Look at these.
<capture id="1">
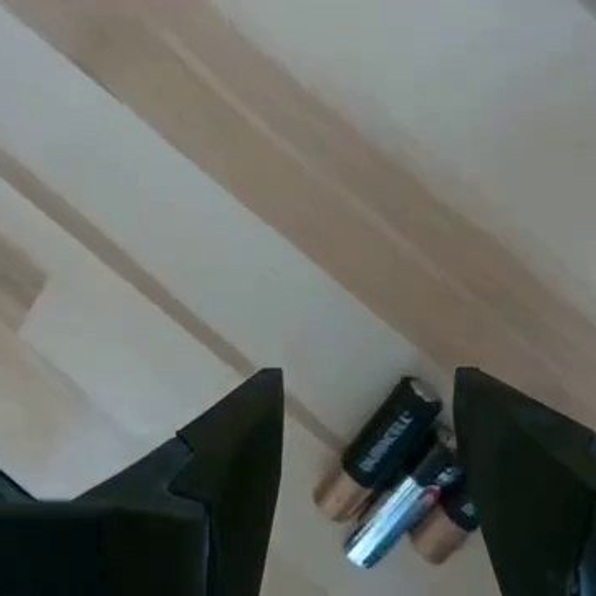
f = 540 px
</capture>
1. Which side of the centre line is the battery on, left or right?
Right.
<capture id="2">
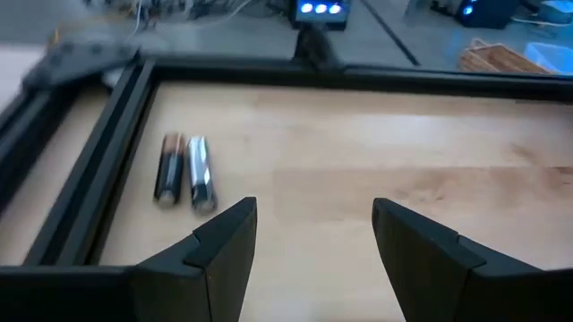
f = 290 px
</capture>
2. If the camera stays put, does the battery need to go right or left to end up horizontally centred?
Right.
